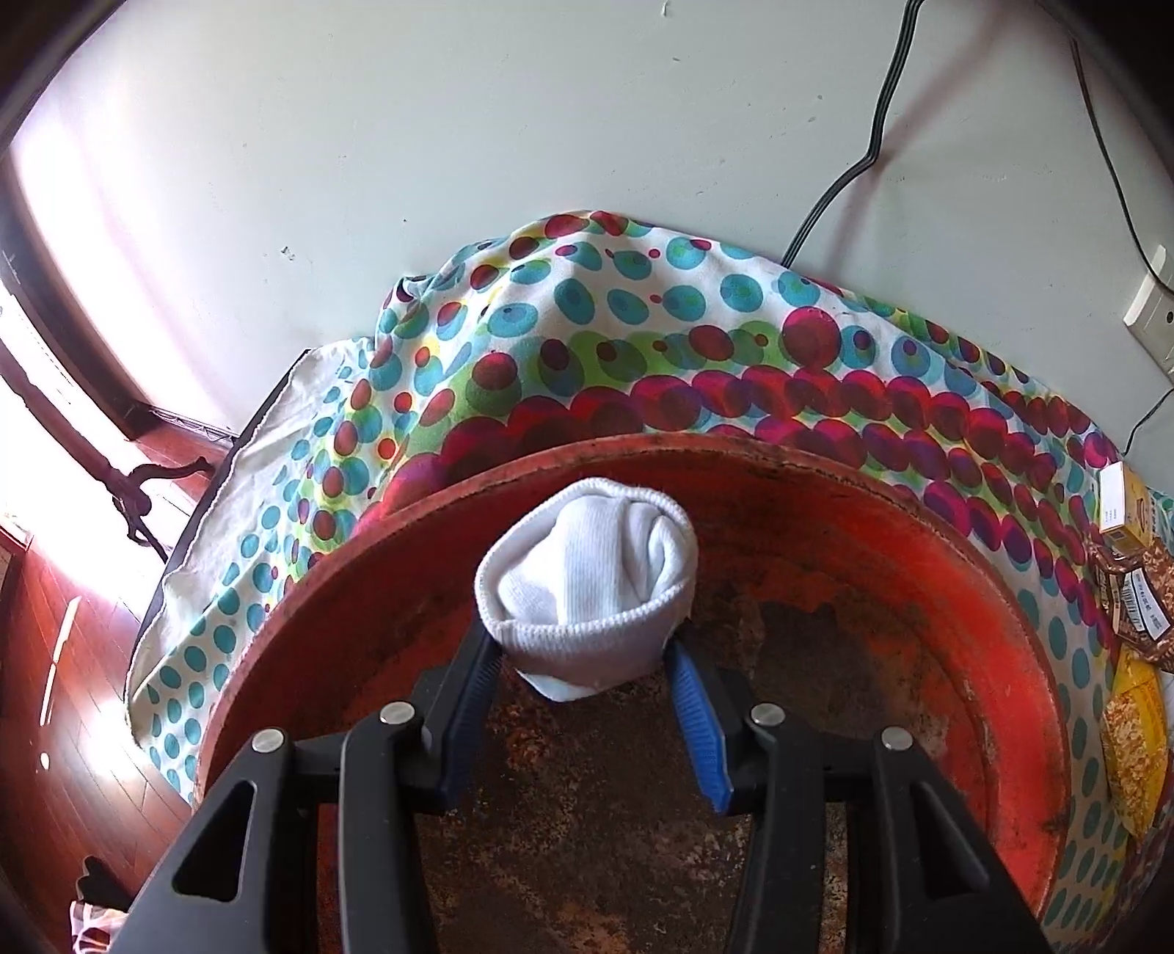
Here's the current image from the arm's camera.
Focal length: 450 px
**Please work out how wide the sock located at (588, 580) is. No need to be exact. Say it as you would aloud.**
Five centimetres

